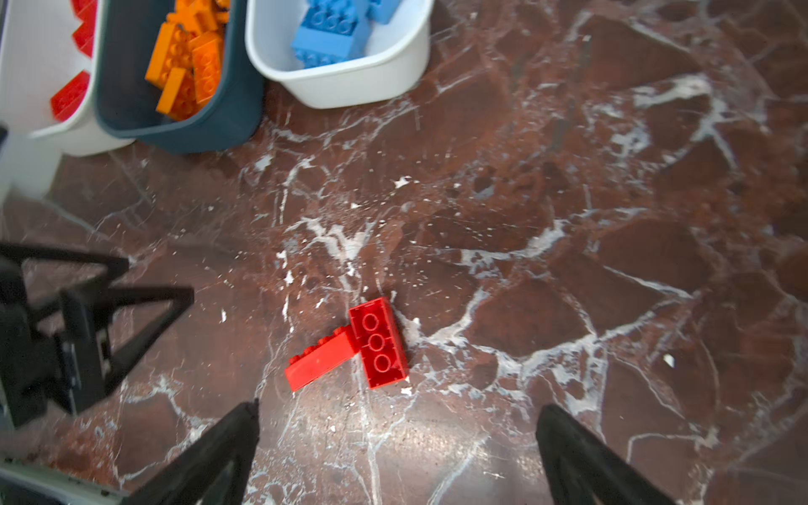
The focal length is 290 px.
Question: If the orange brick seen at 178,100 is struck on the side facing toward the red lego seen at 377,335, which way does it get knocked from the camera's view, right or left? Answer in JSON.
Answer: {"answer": "left"}

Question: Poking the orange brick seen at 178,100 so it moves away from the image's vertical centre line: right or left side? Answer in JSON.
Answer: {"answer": "right"}

